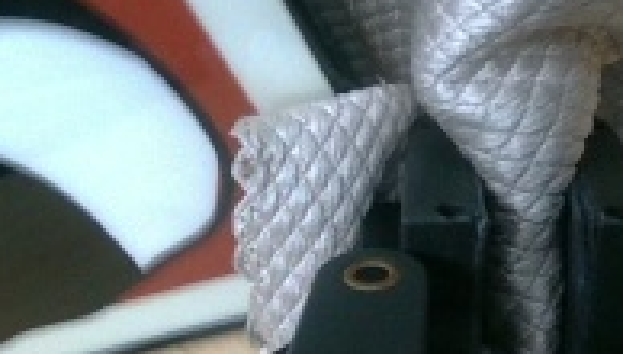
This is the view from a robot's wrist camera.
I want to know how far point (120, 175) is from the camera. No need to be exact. Around 10cm.
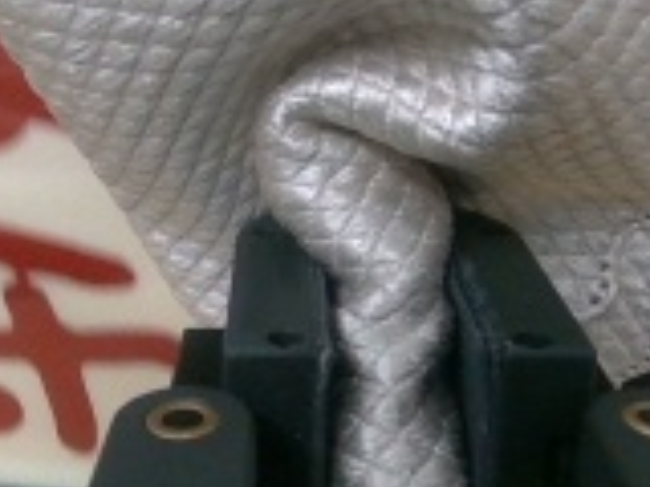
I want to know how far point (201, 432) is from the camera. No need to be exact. Around 7cm.
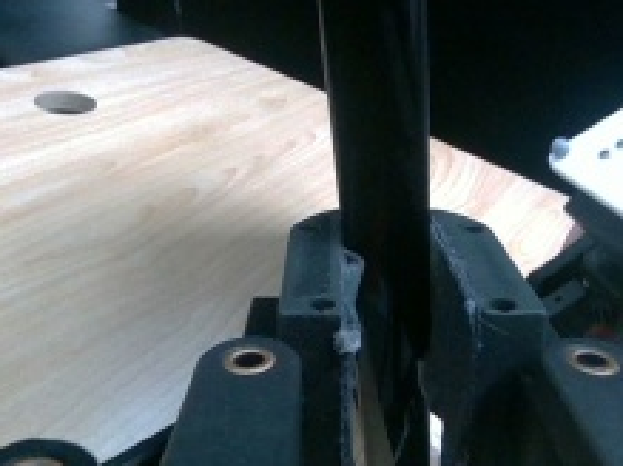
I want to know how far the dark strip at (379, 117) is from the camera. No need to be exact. Around 8cm.
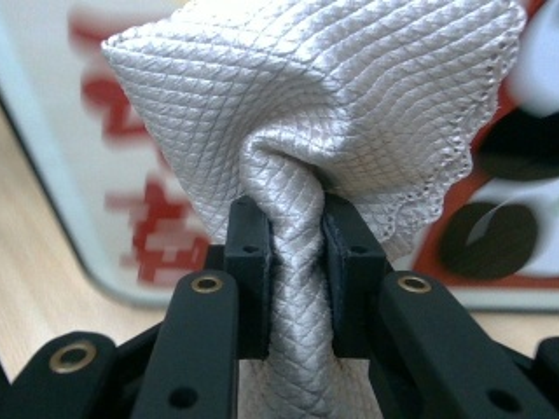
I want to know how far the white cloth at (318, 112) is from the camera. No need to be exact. Around 8cm.
